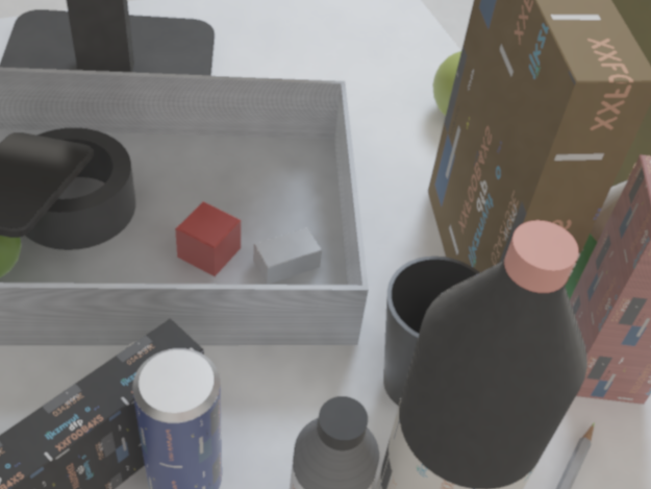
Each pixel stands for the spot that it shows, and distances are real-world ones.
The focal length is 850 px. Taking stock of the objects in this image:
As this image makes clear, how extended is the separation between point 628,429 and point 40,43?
71.3cm

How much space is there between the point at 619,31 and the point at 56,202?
0.466 m

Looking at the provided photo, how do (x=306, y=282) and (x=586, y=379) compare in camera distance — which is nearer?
(x=586, y=379)

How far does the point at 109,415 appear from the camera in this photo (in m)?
0.550

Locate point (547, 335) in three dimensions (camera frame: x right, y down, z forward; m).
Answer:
(0.105, 0.043, 0.397)

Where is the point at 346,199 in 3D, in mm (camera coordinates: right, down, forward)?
(19, -41, 775)

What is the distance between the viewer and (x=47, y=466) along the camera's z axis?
529 mm

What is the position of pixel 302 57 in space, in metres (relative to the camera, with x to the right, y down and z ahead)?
(-0.026, -0.213, 0.975)

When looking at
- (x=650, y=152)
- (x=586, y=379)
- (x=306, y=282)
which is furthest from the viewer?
(x=650, y=152)

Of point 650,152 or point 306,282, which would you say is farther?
point 650,152

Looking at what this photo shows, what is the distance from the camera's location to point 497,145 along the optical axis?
0.641 meters

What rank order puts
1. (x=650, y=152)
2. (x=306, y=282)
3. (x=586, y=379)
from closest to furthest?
(x=586, y=379) < (x=306, y=282) < (x=650, y=152)

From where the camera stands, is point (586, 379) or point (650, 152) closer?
point (586, 379)

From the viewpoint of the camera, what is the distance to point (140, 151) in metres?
0.845

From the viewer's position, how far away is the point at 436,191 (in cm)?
81.1

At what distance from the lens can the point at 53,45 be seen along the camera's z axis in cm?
93.4

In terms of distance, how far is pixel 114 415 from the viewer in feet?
1.812

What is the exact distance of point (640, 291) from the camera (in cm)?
59.3

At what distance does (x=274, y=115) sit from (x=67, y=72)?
0.199 m

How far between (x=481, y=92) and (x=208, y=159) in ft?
0.980

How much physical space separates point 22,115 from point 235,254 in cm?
26.3

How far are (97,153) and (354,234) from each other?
0.839 ft

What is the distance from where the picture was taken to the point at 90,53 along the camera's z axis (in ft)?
2.909
